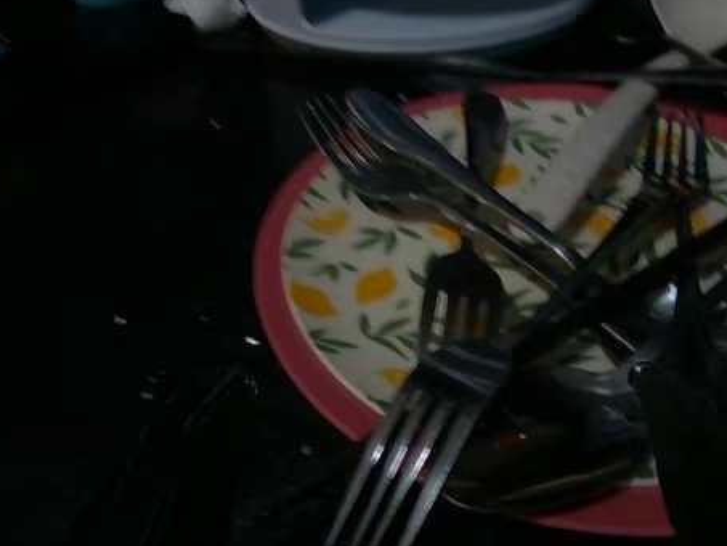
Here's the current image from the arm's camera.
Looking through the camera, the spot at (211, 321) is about 24.0 centimeters away.
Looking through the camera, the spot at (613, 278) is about 21.8 centimeters away.
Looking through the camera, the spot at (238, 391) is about 10.0 centimeters away.
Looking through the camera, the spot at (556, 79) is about 32.1 centimeters away.
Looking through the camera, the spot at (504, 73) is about 35.3 centimeters away.
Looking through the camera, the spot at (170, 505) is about 7.3 centimeters away.
